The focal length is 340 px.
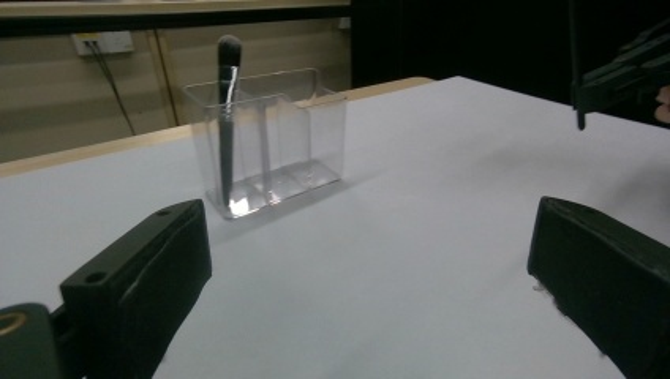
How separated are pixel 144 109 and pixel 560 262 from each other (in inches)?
61.10

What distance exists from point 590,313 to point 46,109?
1.52 metres

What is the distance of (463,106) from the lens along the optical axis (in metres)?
0.56

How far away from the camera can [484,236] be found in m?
0.28

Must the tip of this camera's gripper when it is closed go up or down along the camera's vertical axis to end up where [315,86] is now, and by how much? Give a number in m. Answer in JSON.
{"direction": "up", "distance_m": 0.108}

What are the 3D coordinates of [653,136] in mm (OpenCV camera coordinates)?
(443, -73, 471)

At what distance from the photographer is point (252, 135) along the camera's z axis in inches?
10.37

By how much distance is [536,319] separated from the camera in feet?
0.70

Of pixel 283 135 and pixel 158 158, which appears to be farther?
pixel 158 158

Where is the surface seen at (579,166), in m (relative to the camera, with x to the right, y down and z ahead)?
(0.285, -0.026, 0.395)

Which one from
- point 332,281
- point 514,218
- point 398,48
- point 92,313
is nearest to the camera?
point 92,313

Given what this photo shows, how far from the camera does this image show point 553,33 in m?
0.97

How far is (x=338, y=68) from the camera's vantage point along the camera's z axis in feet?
6.42

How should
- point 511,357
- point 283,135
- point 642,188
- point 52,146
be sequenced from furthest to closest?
point 52,146, point 642,188, point 283,135, point 511,357

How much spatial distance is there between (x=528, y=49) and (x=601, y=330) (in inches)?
47.62

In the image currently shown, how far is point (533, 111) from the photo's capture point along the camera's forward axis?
21.64 inches

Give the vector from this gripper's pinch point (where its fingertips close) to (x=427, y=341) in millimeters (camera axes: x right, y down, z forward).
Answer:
(44, 83, 87)

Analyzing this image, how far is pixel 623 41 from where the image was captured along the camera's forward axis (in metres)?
0.85

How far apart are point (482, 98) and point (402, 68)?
1.06m

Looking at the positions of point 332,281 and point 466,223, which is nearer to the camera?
point 332,281

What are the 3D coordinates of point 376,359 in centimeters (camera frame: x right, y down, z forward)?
(2.4, 9.5, 18.9)

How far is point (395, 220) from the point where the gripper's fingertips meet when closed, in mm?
192

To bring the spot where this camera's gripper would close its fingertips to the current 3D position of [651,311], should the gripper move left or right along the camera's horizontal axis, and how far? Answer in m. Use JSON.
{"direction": "right", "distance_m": 0.046}

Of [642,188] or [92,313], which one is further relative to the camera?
[642,188]

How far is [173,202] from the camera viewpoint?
31.1 cm

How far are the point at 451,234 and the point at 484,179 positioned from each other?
0.364 feet

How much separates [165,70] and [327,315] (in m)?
1.44
